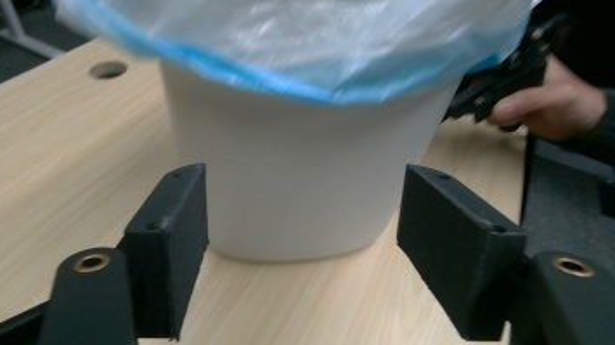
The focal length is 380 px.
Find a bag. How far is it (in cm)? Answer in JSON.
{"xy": [330, 32], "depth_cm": 14.7}
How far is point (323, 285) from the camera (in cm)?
29.7
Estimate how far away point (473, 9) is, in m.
0.151
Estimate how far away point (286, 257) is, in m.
0.302
